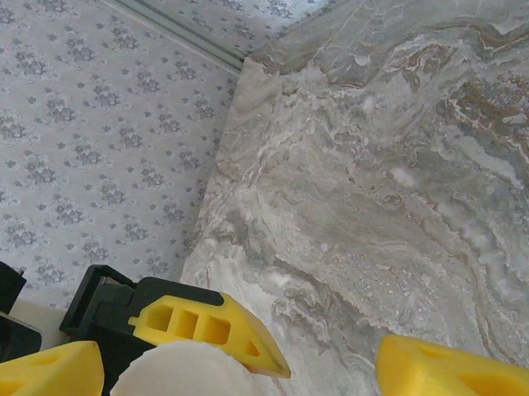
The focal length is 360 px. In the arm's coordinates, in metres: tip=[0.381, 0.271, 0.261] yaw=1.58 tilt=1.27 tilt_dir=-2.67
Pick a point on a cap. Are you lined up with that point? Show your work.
Cap: pixel (183, 394)
Where the gripper would land if lowered vertically: (245, 356)
Error right in the picture ≈ -0.013 m
Error up in the picture ≈ -0.008 m
Picture right, in the arm's axes = (cos(yaw), sin(yaw)) = (cos(1.58), sin(1.58)) = (-0.009, 1.000)
Picture up, in the arm's axes = (-sin(yaw), cos(yaw)) = (-1.000, -0.009)
Move = error right × picture right + error up × picture up = -0.013 × (-0.009, 1.000) + (-0.008) × (-1.000, -0.009) = (0.008, -0.013) m
New position = tip + move = (0.381, 0.271) + (0.008, -0.013) = (0.389, 0.258) m
Length of the move = √(0.008² + (-0.013)²) = 0.015 m
Lined up (within 0.02 m)? 0.015 < 0.02, so yes
